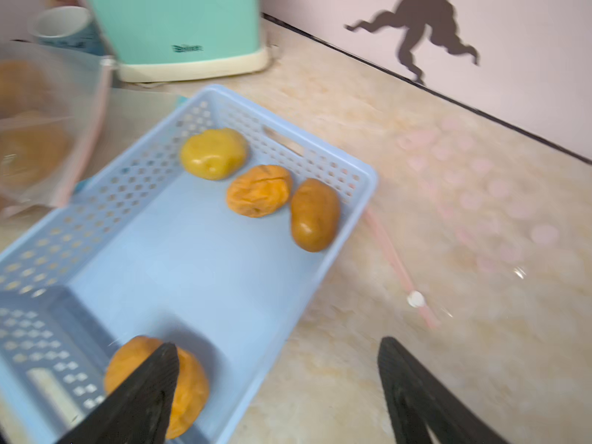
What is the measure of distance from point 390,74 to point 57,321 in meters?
0.660

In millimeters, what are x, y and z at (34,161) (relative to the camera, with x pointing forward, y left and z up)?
(240, 275, 59)

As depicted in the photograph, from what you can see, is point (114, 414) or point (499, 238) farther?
point (499, 238)

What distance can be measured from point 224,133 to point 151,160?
9.9 cm

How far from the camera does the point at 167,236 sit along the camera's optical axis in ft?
1.030

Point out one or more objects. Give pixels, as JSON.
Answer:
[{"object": "clear zipper bag", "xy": [9, 134]}, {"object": "pink-dotted clear bag", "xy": [470, 192]}]

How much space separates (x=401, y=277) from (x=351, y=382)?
128 millimetres

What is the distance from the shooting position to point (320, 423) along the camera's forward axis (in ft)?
0.819

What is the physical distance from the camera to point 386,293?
12.20 inches

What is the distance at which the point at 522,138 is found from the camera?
0.440m

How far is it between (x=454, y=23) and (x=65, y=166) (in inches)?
23.60

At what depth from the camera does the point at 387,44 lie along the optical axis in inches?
19.53

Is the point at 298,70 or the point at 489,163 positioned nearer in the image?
the point at 489,163

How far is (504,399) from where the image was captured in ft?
0.904

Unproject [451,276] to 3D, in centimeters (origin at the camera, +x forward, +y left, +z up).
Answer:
(32.6, -19.1, -6.3)

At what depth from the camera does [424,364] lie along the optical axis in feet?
0.925

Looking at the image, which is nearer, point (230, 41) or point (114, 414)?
point (114, 414)

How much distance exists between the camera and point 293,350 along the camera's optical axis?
27.4 centimetres
